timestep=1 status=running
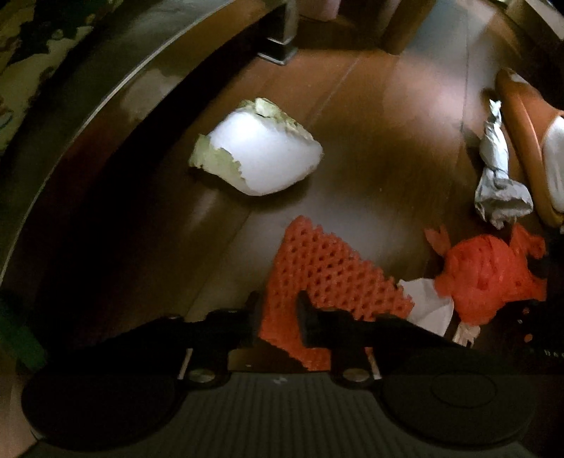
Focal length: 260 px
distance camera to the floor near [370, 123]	21 centimetres
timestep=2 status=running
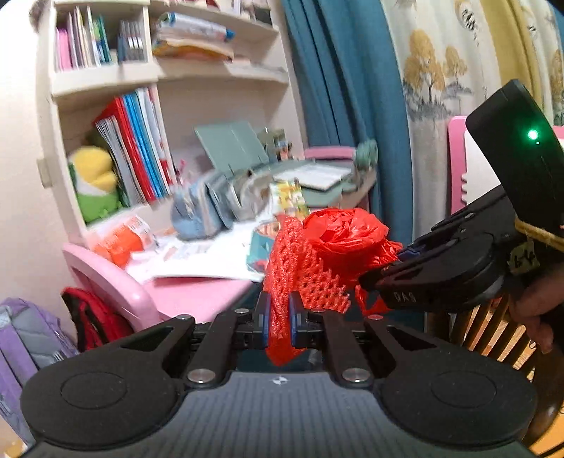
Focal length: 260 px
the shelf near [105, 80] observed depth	43 centimetres
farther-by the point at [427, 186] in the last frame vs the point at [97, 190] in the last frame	53 centimetres
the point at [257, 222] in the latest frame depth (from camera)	51 centimetres
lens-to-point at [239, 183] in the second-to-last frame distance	17 centimetres
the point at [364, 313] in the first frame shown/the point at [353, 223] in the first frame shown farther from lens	the point at [353, 223] in the first frame shown
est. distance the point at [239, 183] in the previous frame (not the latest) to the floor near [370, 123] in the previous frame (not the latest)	13 centimetres
